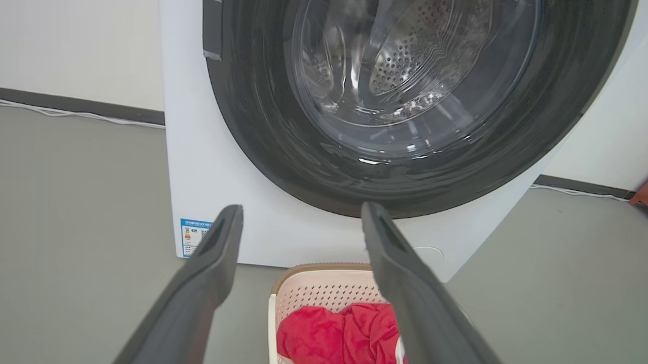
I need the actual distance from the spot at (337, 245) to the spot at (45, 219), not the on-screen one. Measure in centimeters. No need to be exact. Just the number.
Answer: 64
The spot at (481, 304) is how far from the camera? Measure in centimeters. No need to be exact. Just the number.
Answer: 71
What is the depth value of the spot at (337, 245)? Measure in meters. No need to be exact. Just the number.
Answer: 0.59
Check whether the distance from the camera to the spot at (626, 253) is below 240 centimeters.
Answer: Yep.
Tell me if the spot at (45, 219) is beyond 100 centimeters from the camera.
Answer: Nope.
